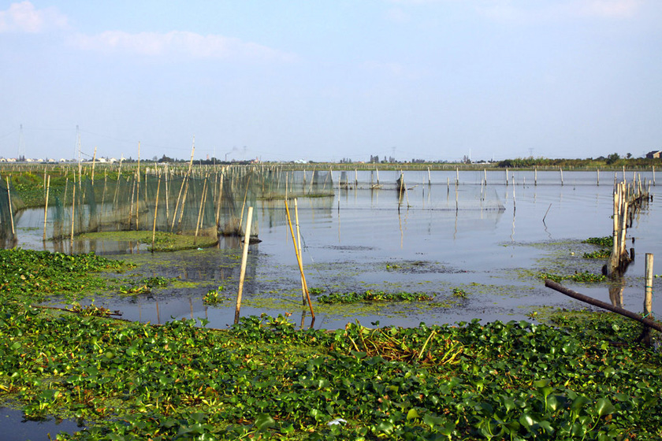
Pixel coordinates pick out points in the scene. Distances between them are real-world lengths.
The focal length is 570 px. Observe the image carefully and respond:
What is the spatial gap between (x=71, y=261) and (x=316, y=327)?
619cm

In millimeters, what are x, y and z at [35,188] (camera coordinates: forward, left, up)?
(32625, 16812, 1818)

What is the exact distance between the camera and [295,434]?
471cm

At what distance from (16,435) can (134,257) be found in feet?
30.8

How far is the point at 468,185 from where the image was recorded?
180ft

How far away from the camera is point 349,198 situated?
3838 centimetres

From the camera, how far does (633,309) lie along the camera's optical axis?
9664 millimetres

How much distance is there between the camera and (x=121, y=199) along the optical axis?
18078 mm

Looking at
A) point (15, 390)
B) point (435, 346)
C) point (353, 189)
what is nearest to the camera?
point (15, 390)

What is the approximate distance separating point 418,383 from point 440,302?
4814mm

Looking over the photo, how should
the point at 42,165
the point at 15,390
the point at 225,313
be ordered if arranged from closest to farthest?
1. the point at 15,390
2. the point at 225,313
3. the point at 42,165

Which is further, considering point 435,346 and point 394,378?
point 435,346

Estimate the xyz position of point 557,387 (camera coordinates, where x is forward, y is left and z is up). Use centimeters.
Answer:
(552, -219, -161)

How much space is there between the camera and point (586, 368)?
19.7 feet

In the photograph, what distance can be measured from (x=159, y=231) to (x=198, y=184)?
1.87m

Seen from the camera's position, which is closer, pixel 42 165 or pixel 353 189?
pixel 353 189

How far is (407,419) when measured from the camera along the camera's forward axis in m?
4.69

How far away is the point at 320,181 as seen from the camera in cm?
3481

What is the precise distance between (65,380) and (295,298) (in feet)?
16.8

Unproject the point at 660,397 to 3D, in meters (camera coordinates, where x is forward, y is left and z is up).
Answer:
(5.11, -2.94, -1.58)

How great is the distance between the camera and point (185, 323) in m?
7.27

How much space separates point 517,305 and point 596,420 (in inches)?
219

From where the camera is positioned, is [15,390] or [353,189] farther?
[353,189]
